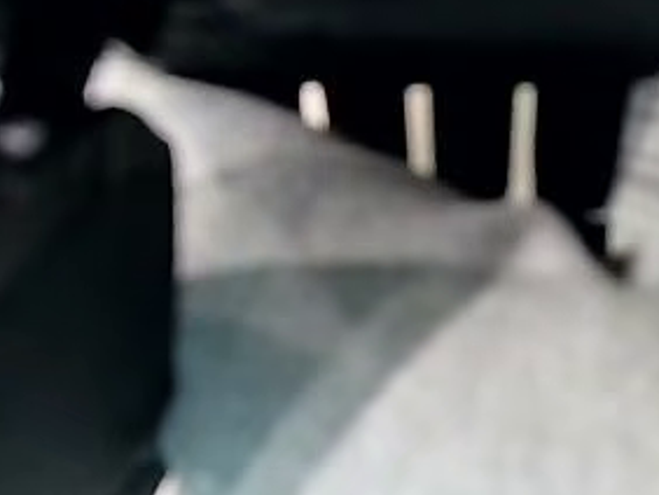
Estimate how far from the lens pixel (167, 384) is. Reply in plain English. In camera coordinates, pixel (167, 384) has a depth of 9.4 cm.
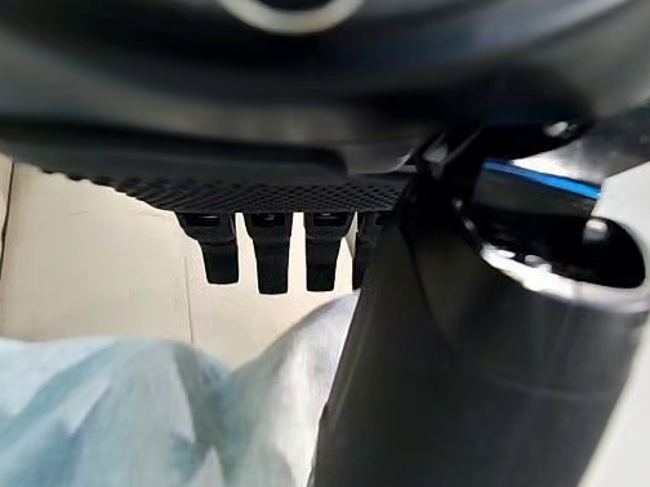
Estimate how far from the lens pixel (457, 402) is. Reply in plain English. In camera coordinates, pixel (457, 402) has a depth of 6.2 cm.
